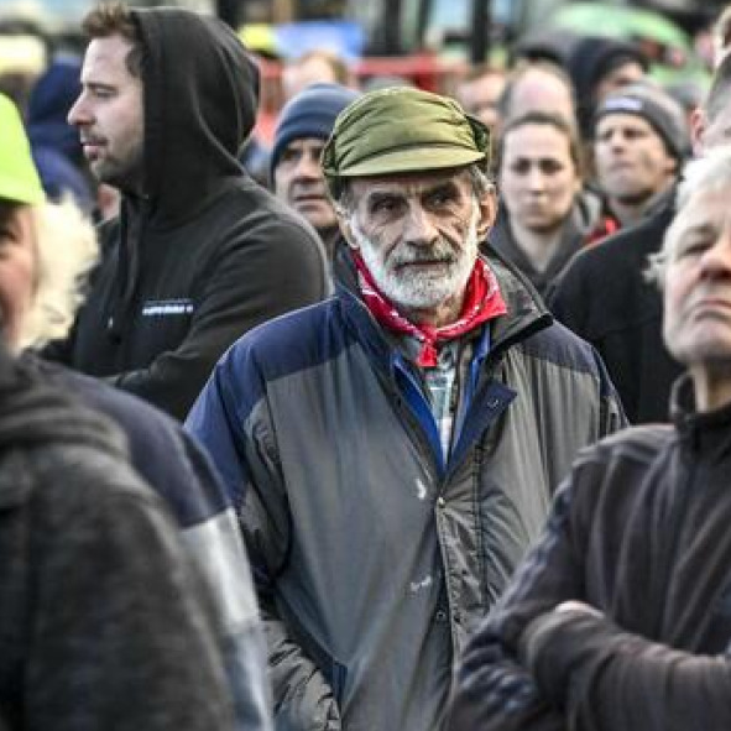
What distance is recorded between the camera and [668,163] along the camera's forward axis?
62.9 feet

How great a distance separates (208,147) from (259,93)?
0.97 m

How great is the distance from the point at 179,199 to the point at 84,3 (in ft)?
136

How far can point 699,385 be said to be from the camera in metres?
7.64

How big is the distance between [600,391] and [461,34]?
4375 centimetres

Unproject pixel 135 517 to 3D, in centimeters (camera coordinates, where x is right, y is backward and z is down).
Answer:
(-24, -557, 16)

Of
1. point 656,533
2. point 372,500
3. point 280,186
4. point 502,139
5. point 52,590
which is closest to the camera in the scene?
point 52,590

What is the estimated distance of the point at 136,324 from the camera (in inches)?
501

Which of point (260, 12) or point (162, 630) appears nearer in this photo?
point (162, 630)

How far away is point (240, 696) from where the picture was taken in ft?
20.7

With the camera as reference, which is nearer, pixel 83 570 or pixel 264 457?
pixel 83 570

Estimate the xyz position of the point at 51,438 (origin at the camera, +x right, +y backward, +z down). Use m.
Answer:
(-0.33, -5.63, 0.08)

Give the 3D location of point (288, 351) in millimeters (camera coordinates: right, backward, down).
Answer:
(-143, -10001, -25)

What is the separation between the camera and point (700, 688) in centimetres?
723

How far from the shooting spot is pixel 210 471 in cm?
655

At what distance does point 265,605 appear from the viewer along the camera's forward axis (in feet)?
32.0

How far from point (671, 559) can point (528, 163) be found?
36.0 feet

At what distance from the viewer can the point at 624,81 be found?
25.8 meters

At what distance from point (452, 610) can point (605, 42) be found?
17495 mm

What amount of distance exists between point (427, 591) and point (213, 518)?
3249 millimetres

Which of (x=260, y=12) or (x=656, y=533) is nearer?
(x=656, y=533)

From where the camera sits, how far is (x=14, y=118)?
7.24 m

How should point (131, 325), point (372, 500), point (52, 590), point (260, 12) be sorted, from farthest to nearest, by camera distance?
point (260, 12) → point (131, 325) → point (372, 500) → point (52, 590)
